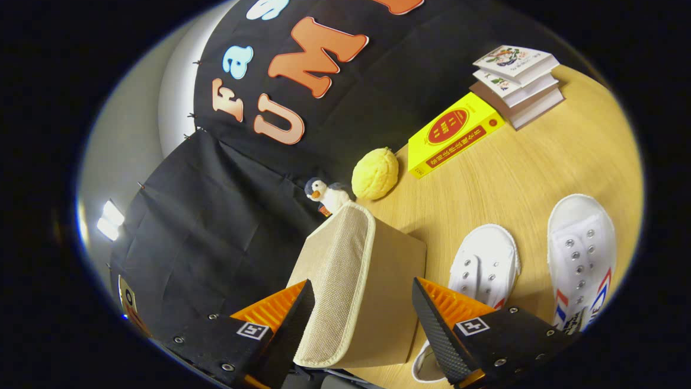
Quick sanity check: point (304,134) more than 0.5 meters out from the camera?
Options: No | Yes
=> Yes
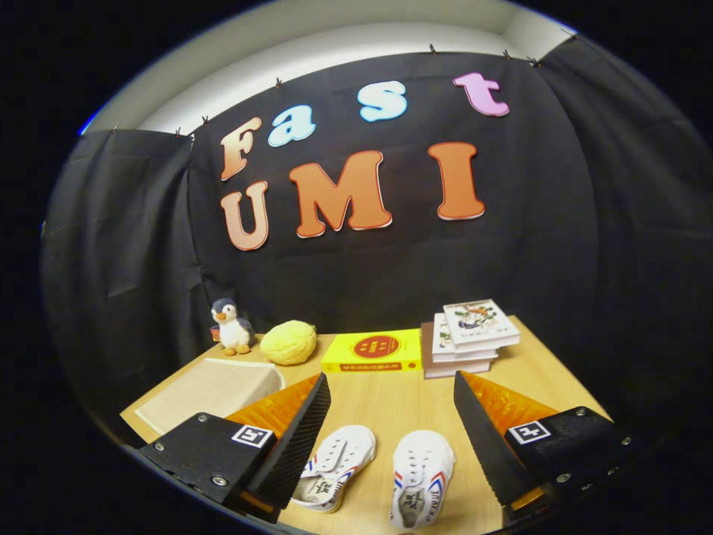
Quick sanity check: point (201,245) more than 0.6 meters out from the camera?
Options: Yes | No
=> Yes
